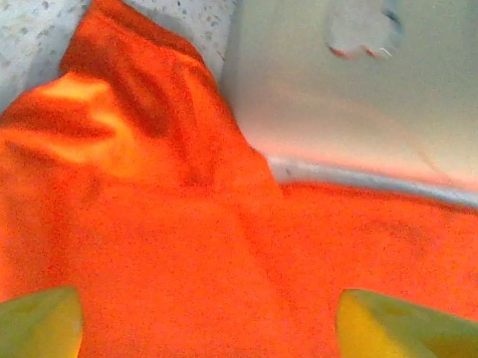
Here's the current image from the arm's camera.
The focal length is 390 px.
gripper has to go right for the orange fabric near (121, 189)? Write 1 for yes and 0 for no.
0

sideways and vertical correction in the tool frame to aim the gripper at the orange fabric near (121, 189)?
left: 52 mm, then down: 43 mm

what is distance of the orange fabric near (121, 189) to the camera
229 mm

